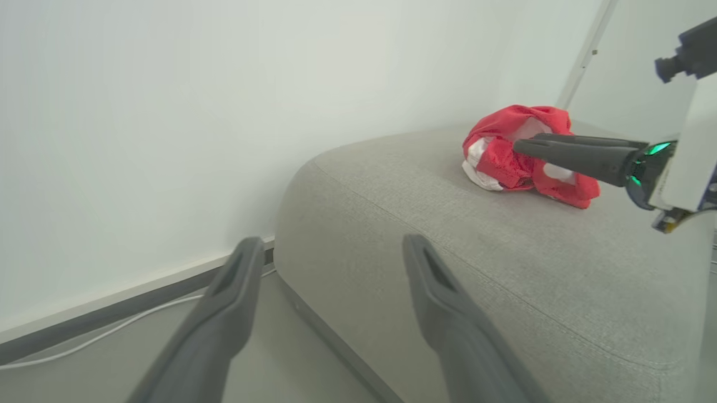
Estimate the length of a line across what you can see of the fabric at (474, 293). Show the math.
Physical size ≈ 55.1 cm
Edges: (278, 220), (694, 376)
Size in the image = √((694 − 278)² + (376 − 220)²) = 444 px
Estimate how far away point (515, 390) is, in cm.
6.3
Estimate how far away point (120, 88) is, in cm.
46.2
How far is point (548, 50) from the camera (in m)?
1.23
